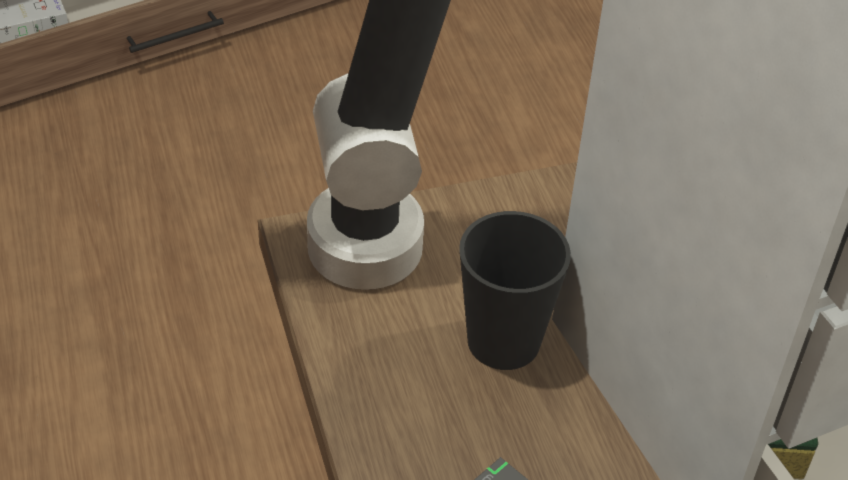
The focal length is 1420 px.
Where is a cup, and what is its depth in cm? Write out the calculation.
Position in the image: (514, 264)
Endpoints: (477, 359), (528, 213)
Span in the image = √((528 - 477)² + (359 - 213)²) = 155 px
True span ≈ 10.4 cm
Depth = focal length · true span / span in the image = 1420 · 10.4 / 155 = 95.3 cm
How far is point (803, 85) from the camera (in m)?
0.63
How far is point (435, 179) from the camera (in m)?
2.23
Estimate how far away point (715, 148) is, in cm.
70.9
